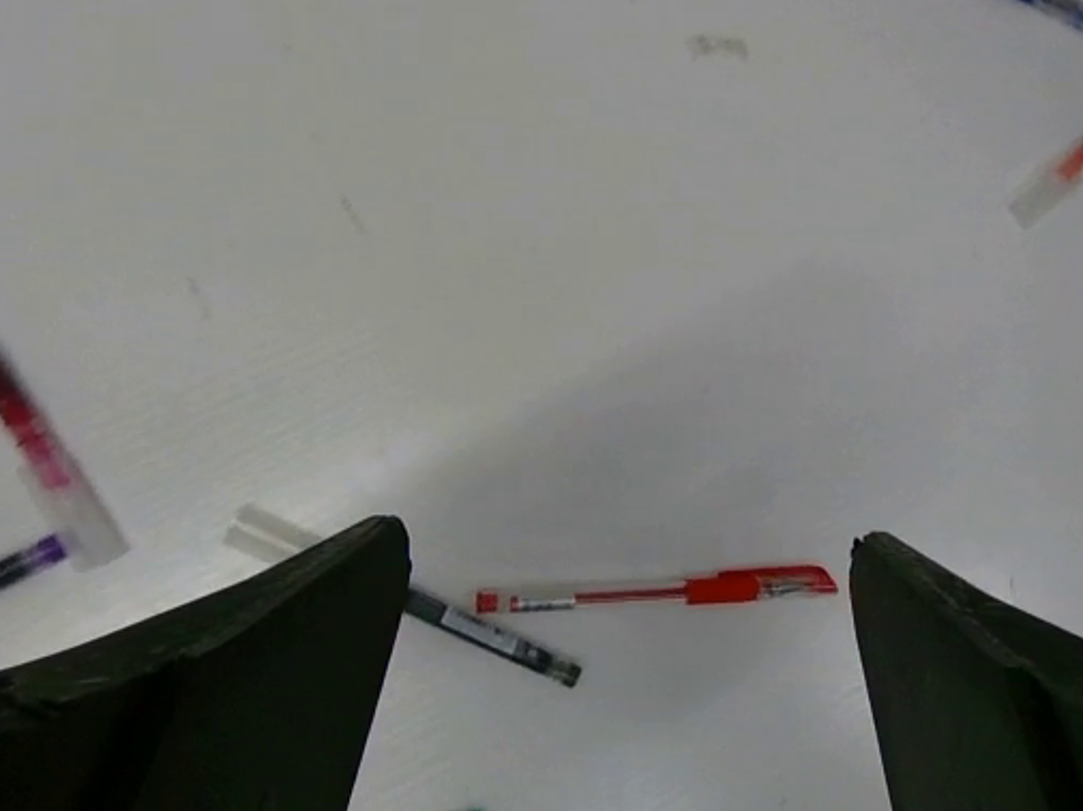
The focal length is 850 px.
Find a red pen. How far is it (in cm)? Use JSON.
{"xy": [798, 580], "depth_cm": 35.5}
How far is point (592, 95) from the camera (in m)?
0.354
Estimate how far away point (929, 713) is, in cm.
10.5
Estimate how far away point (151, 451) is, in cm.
30.4
